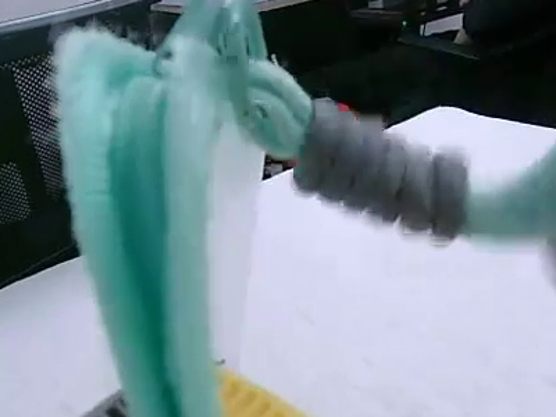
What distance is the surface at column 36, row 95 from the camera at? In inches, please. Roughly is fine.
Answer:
That's 24 inches.
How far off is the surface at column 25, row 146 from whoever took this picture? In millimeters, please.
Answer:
That's 623 millimeters.
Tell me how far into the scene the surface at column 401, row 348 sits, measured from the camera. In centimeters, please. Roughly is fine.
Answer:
The depth is 39 centimeters.
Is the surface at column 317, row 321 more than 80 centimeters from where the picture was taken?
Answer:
No
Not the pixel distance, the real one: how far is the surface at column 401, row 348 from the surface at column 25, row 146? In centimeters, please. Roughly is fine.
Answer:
Straight line: 43 centimeters.
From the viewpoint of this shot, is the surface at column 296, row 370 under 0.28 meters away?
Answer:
No
